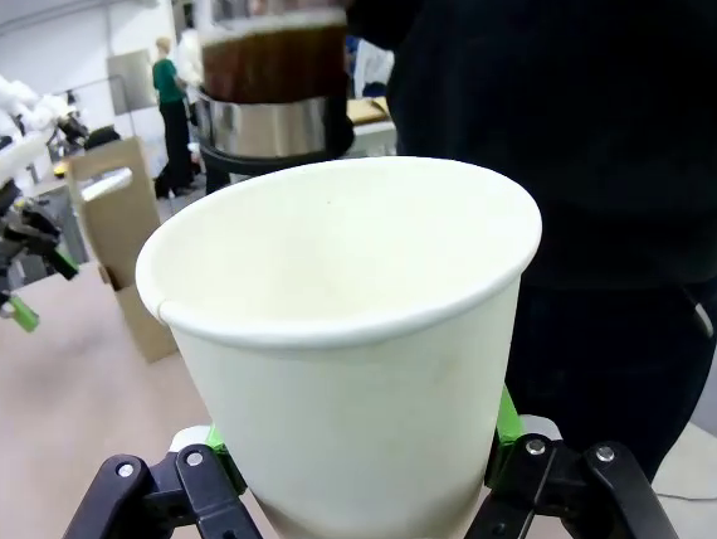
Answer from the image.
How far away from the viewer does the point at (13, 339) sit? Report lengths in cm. ~52.7 cm
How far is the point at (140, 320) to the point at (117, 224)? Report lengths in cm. ~11.9 cm
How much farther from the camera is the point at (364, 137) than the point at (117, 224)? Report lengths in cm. ~115.2 cm
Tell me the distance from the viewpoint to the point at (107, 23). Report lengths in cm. ~453.9 cm
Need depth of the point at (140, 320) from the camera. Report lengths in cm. ~43.6 cm
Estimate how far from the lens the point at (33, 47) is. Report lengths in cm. ~412.7 cm
